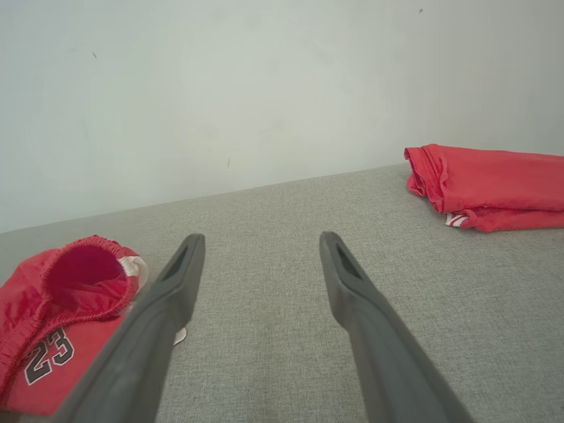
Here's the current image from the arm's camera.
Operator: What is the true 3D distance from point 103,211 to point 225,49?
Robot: I get 452mm.
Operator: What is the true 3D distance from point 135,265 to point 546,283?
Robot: I get 325mm.
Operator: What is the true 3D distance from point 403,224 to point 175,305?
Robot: I get 272mm.
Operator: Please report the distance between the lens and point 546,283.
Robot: Point 546,283 sits about 215mm away.
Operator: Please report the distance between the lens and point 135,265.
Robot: About 232mm.
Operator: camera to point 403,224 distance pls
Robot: 302mm, roughly.
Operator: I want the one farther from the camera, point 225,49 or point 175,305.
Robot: I'd go with point 225,49.
